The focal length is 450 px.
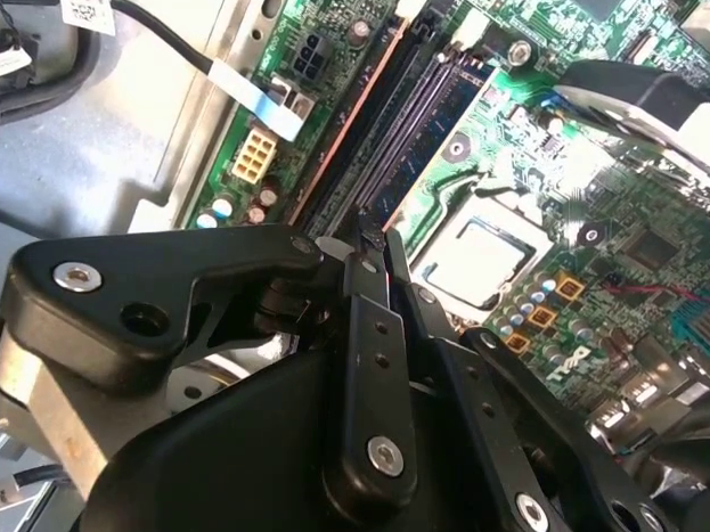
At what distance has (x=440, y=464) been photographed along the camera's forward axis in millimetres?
76

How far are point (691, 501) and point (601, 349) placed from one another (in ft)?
0.25

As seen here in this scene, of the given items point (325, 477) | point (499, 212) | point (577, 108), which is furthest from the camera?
point (499, 212)

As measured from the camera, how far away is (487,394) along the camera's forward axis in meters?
0.09

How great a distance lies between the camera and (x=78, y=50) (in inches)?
6.59

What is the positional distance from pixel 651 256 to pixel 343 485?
20.0cm

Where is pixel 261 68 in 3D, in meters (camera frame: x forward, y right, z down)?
(0.163, -0.034, -0.072)

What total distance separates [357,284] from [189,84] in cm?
12.3

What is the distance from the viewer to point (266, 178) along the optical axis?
0.17 meters

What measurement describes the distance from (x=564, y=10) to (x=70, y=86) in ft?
0.60

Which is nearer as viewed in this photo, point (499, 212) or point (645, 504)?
point (645, 504)

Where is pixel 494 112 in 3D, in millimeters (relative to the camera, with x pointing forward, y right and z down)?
(171, 53, -59)

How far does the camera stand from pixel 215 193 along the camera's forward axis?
182 millimetres

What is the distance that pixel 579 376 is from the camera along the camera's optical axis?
0.792 feet

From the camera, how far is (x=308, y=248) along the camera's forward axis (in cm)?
11.4

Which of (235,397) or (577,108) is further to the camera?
(577,108)

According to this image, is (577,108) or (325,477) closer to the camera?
(325,477)

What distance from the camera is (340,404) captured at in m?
0.07

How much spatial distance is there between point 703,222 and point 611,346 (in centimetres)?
7.3

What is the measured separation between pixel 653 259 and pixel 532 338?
2.57 inches

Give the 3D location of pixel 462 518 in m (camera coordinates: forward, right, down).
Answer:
(0.067, 0.016, 0.038)

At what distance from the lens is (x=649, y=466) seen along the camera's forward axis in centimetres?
19.1

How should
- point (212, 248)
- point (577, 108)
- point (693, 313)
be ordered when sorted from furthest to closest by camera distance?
point (693, 313)
point (577, 108)
point (212, 248)
